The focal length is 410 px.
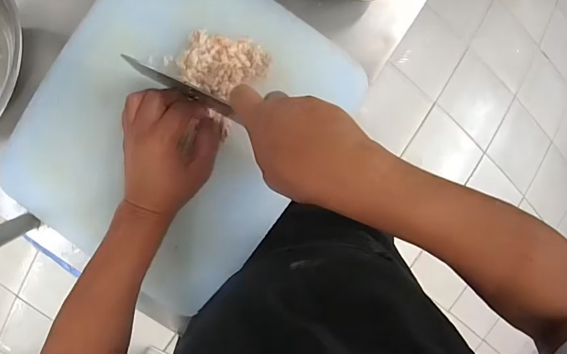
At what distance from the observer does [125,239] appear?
389 mm

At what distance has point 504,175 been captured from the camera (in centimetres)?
150.9

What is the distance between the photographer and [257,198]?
490 millimetres

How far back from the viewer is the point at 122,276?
37.5cm

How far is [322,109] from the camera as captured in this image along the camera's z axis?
1.113 ft

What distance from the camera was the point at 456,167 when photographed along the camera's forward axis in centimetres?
144.8

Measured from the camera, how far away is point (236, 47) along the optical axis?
1.516 feet

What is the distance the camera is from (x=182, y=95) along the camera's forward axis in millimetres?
434

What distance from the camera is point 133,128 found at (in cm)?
40.6
